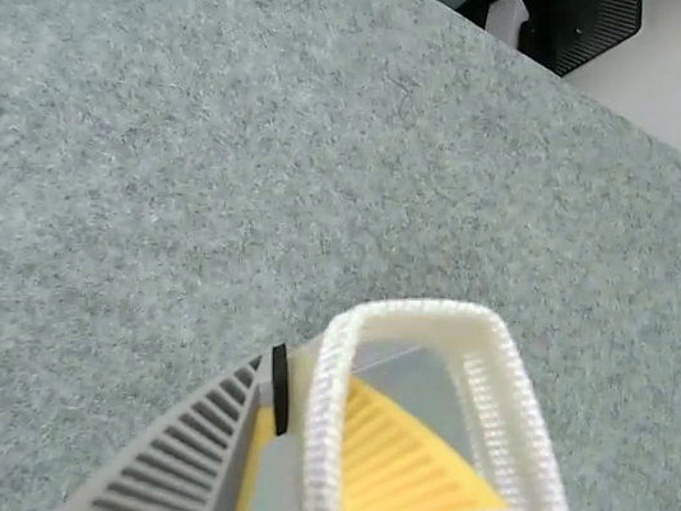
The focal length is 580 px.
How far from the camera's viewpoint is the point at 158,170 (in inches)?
9.53

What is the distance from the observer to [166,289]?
0.240 meters

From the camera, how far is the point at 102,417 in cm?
22.7

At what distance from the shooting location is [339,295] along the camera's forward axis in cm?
26.4

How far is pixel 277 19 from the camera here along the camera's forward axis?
0.875 ft

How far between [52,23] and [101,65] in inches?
0.93

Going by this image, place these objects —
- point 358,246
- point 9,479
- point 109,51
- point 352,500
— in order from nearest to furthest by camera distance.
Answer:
point 352,500 → point 9,479 → point 109,51 → point 358,246

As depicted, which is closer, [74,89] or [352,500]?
[352,500]

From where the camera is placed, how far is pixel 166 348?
9.36 inches

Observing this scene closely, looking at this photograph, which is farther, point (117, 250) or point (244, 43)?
point (244, 43)

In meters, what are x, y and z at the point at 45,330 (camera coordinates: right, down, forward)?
(-0.114, 0.029, 0.221)

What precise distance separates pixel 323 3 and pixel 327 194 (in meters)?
0.090

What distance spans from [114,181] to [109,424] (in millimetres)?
98

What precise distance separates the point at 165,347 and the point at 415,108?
0.161m

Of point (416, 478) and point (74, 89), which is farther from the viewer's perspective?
point (74, 89)

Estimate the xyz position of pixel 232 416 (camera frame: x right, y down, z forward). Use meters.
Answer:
(-0.020, 0.030, 0.106)

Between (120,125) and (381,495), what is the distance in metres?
0.200

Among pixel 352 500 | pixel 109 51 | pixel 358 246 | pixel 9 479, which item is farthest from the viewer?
pixel 358 246

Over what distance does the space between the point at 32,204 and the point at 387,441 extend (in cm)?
18.5

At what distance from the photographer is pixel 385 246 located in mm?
277

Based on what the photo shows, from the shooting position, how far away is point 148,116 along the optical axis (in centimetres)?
24.2

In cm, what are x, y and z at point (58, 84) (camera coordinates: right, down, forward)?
(-11.3, -6.8, 22.9)

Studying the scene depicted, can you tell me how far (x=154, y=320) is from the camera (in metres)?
0.237
